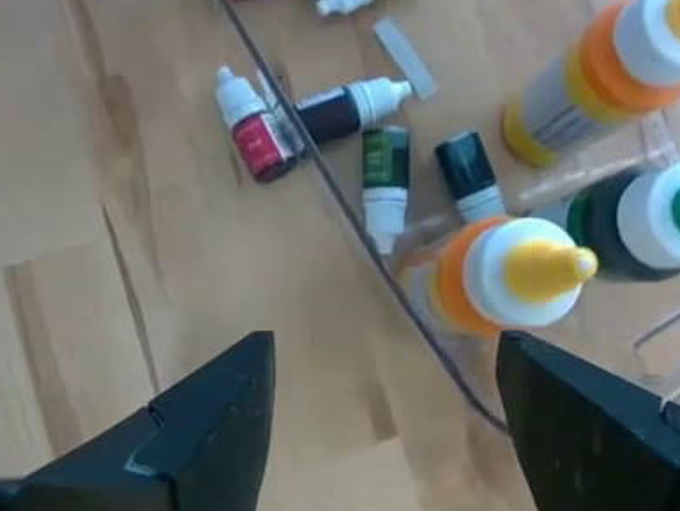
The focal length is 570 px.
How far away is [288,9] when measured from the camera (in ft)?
0.813

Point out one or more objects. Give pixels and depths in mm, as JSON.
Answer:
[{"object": "white cap", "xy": [385, 216], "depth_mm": 225}]

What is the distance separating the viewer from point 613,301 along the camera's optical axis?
0.246 metres

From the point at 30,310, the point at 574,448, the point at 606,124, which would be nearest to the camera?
the point at 574,448

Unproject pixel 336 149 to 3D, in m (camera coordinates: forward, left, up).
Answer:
(0.242, 0.001, 0.044)

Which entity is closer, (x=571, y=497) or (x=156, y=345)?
(x=571, y=497)

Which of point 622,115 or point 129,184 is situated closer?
point 622,115

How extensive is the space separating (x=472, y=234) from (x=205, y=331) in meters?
0.121

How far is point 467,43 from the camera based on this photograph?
252 millimetres

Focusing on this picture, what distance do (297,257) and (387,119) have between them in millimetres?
70

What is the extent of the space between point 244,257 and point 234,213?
1.9 centimetres

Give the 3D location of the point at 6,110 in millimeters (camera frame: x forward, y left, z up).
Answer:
(234, 135, 59)

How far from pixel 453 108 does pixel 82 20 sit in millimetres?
159

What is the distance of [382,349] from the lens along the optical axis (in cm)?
23.6

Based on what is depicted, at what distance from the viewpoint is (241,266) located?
0.235 metres

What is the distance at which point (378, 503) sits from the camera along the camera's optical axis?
0.229 meters

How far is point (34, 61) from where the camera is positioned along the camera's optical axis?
0.776 ft

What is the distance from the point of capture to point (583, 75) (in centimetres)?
17.9
